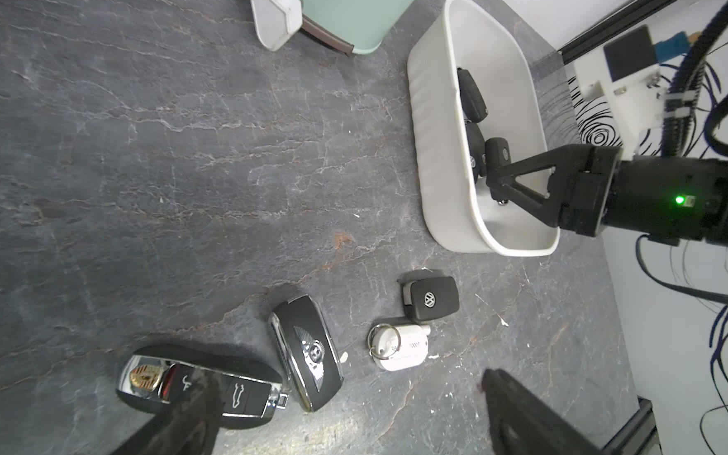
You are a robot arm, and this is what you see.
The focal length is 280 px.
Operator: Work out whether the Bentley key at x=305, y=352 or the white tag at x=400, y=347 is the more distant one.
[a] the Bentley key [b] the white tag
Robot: b
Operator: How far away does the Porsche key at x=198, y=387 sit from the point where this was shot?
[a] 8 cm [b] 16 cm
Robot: a
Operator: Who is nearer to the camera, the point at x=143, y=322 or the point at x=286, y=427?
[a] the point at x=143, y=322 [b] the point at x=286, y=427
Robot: a
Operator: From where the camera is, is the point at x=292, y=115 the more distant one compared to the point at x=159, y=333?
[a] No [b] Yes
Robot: b
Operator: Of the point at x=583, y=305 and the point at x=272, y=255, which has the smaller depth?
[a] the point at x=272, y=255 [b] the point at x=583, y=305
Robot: a
